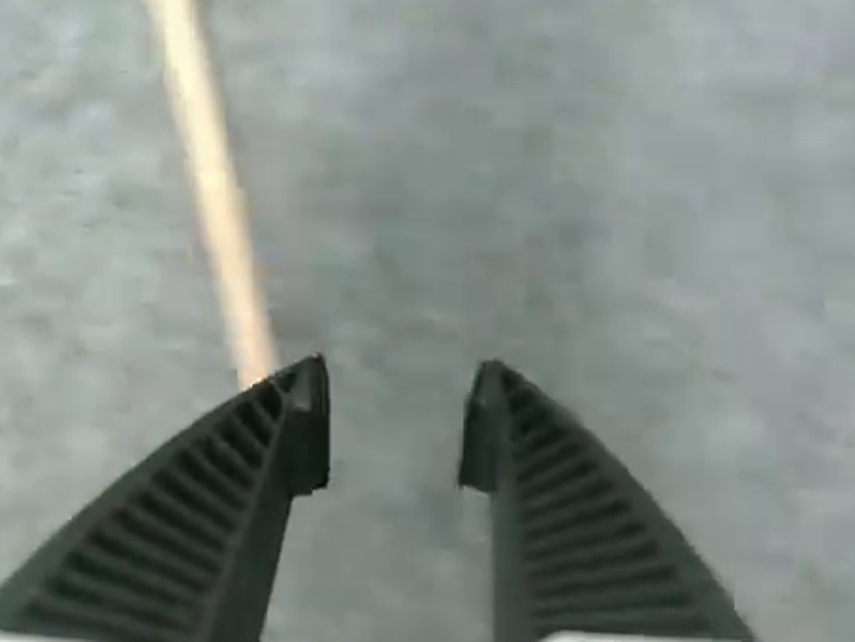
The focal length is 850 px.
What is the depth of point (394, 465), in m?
0.152
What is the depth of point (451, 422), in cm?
15.3
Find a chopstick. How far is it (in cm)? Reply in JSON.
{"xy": [194, 117], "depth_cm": 17.2}
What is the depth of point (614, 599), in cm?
8.4
